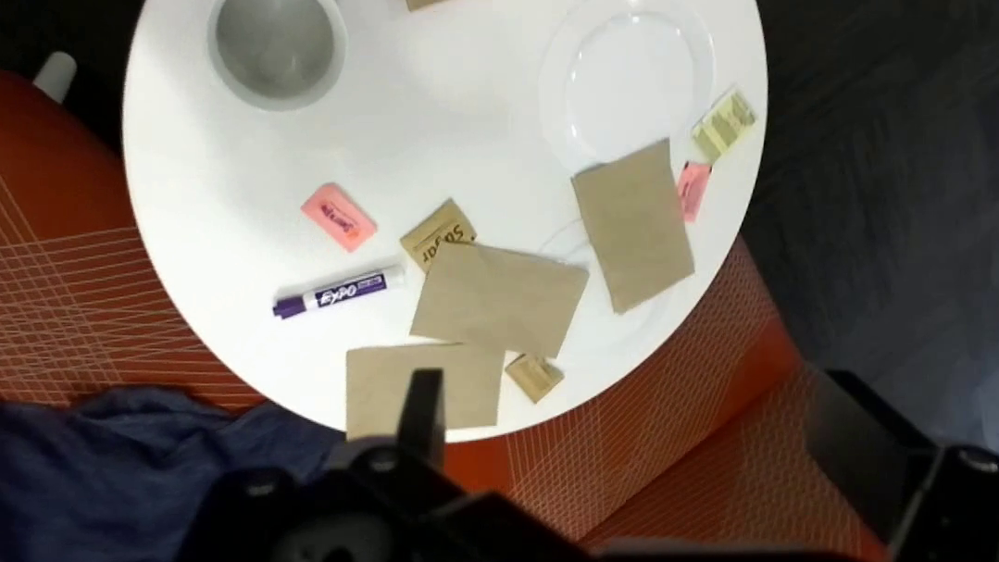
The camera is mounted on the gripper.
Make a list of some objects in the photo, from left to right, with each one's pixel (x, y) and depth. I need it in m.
pink sweetener packet: [330, 207], 0.599 m
purple expo marker: [375, 281], 0.641 m
brown paper napkin: [378, 379], 0.697 m
brown sugar packet: [448, 223], 0.642 m
brown paper napkin: [497, 299], 0.699 m
brown sugar packet: [534, 375], 0.759 m
brown paper napkin: [630, 207], 0.694 m
pink sweetener packet: [693, 182], 0.706 m

